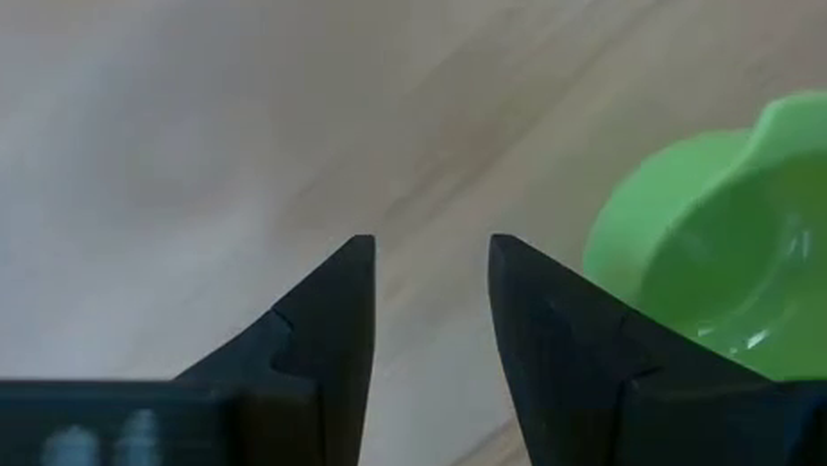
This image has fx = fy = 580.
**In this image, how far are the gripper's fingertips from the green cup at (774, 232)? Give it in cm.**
7.0 cm

